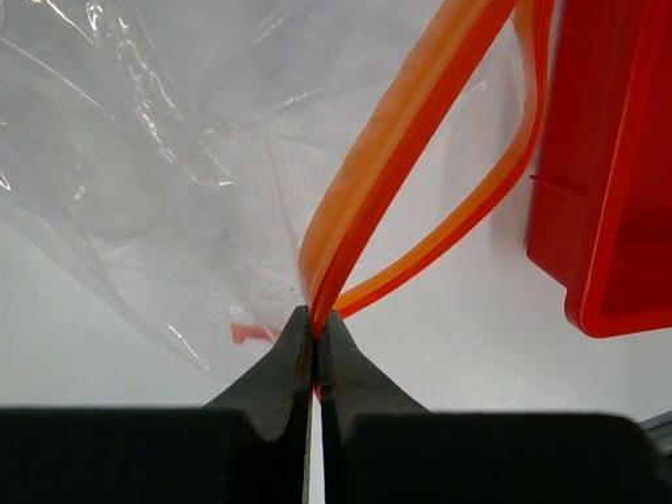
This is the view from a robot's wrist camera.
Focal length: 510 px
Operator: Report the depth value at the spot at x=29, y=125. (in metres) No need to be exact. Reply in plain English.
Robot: The depth at the spot at x=29, y=125 is 0.24 m.
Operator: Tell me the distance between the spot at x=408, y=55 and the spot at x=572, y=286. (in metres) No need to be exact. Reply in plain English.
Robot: A straight line from the spot at x=408, y=55 to the spot at x=572, y=286 would be 0.15 m long.
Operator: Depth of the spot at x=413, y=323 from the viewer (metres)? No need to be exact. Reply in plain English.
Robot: The spot at x=413, y=323 appears at a camera distance of 0.34 m.
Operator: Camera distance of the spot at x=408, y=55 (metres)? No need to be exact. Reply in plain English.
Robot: The spot at x=408, y=55 is at a depth of 0.27 m.
